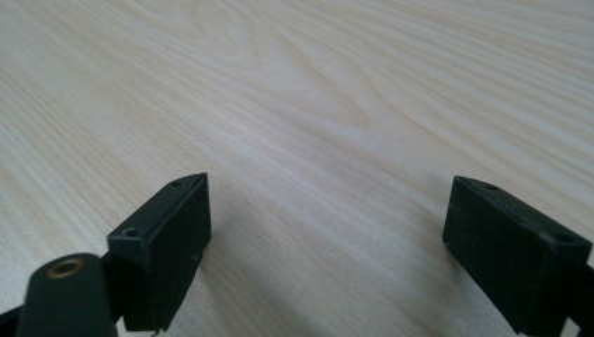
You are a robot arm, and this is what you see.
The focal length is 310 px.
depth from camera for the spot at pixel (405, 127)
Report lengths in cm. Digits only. 12.5
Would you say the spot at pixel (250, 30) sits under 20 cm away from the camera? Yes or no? Yes
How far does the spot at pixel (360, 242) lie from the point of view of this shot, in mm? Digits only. 102
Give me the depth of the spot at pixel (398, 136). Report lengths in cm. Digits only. 12.3
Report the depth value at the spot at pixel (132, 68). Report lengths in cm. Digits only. 14.1
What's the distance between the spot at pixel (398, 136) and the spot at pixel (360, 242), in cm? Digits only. 4.7
